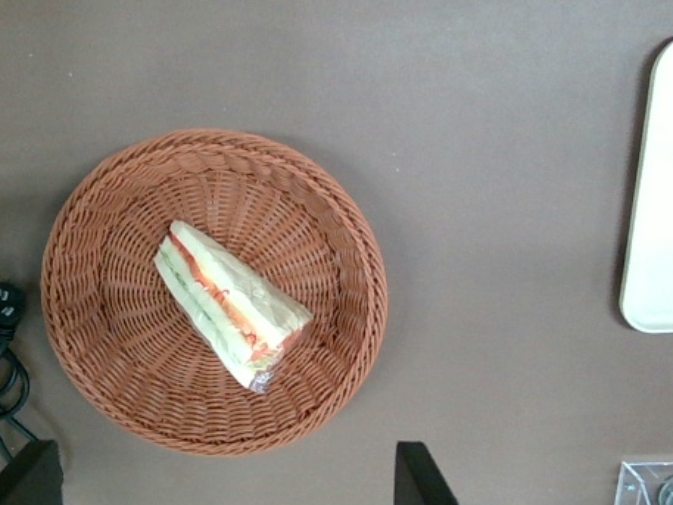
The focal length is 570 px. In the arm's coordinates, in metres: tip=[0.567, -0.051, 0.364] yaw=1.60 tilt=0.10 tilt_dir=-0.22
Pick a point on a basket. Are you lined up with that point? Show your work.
Basket: pixel (128, 348)
Going straight down, the gripper lands at: (268, 221)
Offset right in the picture: about -0.134 m
Offset up in the picture: about -0.122 m
Picture right, in the arm's axes = (cos(yaw), sin(yaw)) = (cos(1.60), sin(1.60)) = (-0.029, 1.000)
Picture up, in the arm's axes = (-sin(yaw), cos(yaw)) = (-1.000, -0.029)
Move = offset right * picture right + offset up * picture up = -0.134 * (-0.029, 1.000) + (-0.122) * (-1.000, -0.029) = (0.126, -0.130) m
Goal = tip + move = (0.567, -0.051) + (0.126, -0.130) = (0.693, -0.181) m
Distance to move = sqrt(0.126^2 + (-0.130)^2) = 0.181 m
Lined up (within 0.02 m)? 0.181 >= 0.02, so no
